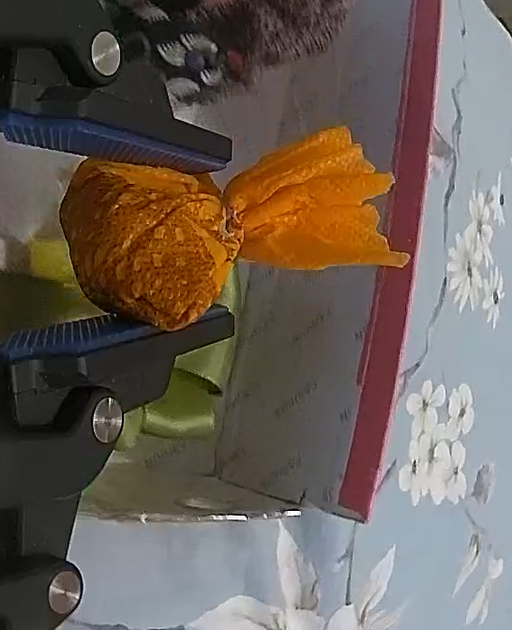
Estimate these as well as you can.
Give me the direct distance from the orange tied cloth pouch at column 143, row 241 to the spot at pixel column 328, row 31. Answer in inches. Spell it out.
Five inches
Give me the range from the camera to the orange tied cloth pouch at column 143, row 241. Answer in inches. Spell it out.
Four inches
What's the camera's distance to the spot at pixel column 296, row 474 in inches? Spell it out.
Seven inches
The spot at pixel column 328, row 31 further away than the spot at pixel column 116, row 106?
Yep
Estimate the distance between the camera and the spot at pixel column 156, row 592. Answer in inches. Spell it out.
Eight inches
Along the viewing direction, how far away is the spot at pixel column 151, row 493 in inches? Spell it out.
Seven inches
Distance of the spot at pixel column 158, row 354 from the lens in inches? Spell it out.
Four inches
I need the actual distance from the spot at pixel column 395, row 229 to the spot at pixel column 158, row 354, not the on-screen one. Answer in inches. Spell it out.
Five inches
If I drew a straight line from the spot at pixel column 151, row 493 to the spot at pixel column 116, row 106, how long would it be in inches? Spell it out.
Five inches
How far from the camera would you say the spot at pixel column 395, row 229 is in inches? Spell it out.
Seven inches
